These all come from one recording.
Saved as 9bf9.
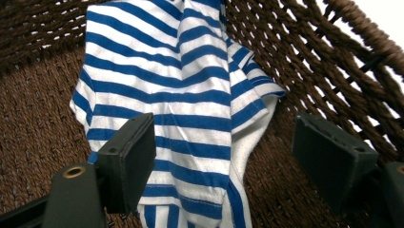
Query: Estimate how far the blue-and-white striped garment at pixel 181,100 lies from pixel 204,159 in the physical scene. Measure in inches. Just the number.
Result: 1.9
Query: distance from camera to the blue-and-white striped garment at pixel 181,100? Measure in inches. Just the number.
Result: 6.1
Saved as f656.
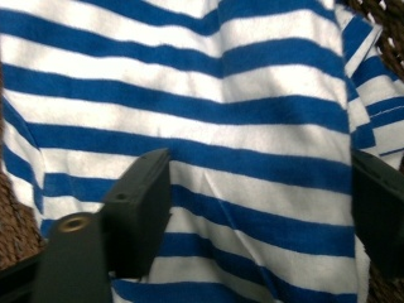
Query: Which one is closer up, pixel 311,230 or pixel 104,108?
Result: pixel 311,230
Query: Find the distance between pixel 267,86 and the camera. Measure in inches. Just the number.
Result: 3.1
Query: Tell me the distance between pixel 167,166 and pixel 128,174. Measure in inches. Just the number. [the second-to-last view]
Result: 3.4
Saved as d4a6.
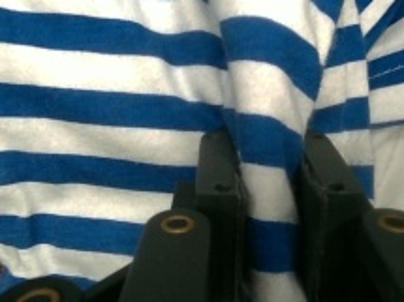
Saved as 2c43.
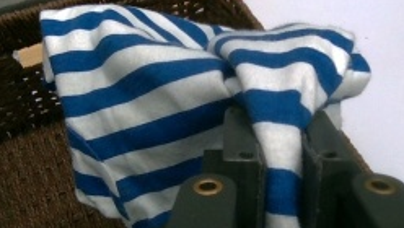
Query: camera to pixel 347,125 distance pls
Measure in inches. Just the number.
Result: 13.2
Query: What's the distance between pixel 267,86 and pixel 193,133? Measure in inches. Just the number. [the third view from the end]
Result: 1.1
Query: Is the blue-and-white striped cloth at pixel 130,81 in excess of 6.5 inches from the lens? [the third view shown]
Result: No.
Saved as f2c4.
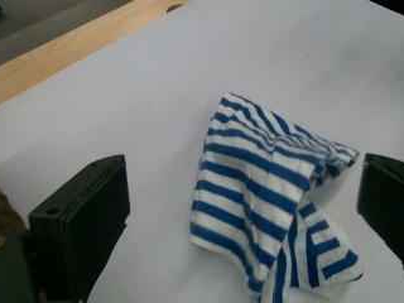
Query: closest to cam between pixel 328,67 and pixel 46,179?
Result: pixel 46,179
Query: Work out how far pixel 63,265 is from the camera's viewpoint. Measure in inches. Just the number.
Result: 2.4
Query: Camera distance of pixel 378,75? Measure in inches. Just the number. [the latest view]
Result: 14.9
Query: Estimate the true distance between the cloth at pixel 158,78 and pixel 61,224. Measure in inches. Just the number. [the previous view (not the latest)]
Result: 8.6
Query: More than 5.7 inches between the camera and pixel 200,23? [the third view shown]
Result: No.
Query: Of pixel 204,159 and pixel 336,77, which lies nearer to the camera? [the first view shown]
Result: pixel 336,77
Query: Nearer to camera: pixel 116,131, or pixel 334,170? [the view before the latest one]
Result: pixel 334,170
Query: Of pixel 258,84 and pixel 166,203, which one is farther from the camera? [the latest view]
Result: pixel 258,84
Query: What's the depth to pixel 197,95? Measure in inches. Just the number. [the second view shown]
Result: 3.6
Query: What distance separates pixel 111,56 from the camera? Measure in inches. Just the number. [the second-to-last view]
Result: 5.1
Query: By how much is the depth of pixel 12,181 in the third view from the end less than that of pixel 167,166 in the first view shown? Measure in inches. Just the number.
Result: 1.5
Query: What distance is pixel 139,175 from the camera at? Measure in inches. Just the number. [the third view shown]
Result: 4.6
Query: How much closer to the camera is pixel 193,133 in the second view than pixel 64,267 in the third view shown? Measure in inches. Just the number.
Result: 0.9
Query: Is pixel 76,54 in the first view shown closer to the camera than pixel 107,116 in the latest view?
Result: Yes.
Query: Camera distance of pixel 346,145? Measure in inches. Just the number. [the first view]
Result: 2.7
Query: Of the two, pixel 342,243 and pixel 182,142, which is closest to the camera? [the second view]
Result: pixel 342,243
